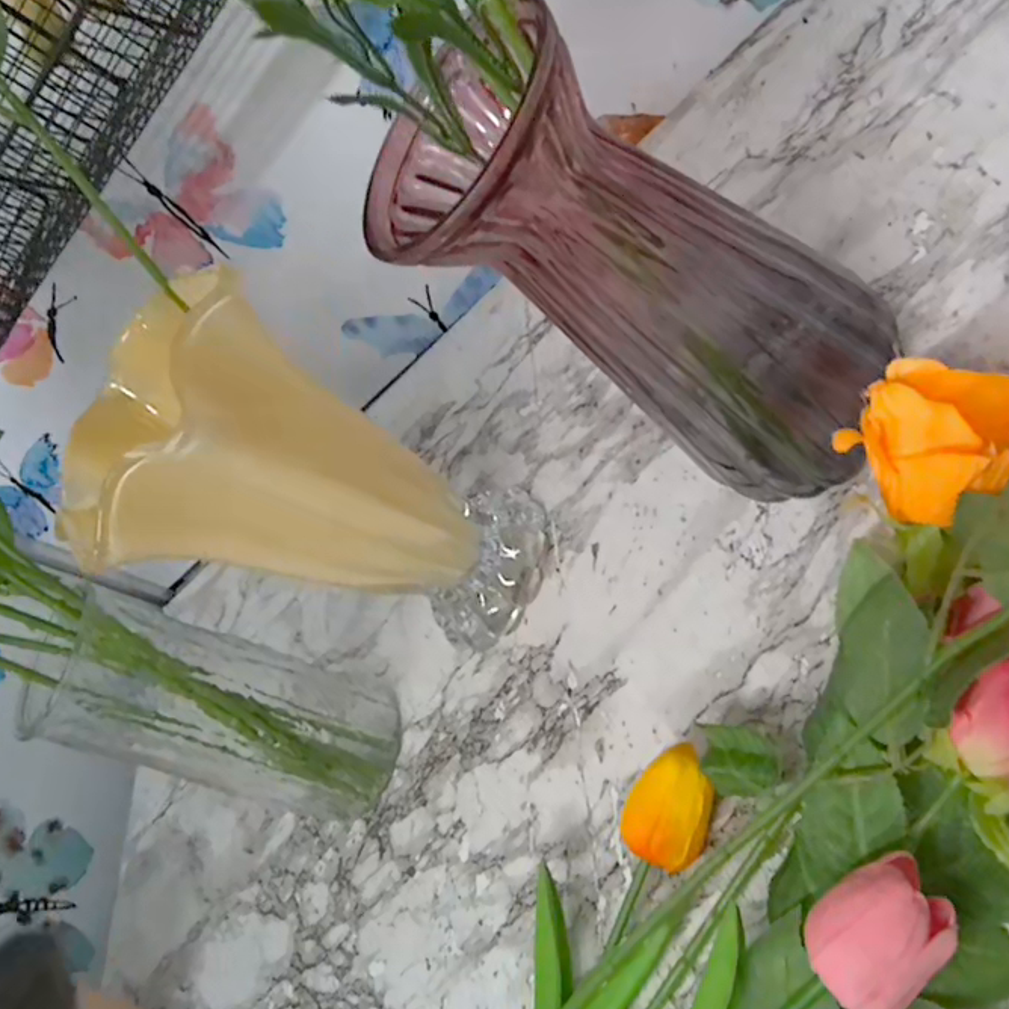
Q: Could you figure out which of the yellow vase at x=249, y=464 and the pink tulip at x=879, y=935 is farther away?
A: the yellow vase
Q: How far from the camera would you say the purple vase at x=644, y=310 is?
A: 37.2 cm
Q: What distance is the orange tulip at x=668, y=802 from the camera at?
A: 40.1 cm
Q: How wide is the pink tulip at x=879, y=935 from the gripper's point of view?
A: 4.1 cm
